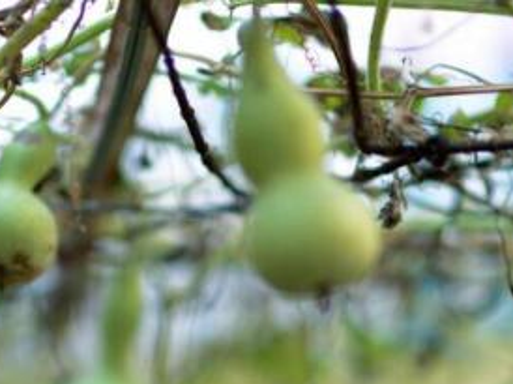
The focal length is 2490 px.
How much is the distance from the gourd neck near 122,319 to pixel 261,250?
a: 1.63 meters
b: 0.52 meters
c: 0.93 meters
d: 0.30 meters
c
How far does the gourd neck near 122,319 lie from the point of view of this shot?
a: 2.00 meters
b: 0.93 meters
a
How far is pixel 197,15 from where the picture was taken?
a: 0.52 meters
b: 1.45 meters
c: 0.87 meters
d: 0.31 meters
b
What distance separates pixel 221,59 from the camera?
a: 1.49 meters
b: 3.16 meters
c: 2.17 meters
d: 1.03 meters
a
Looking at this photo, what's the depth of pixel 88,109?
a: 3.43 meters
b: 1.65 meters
b
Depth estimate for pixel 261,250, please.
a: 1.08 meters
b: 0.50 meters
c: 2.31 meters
a
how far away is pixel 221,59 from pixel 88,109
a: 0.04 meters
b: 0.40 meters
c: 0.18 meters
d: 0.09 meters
c
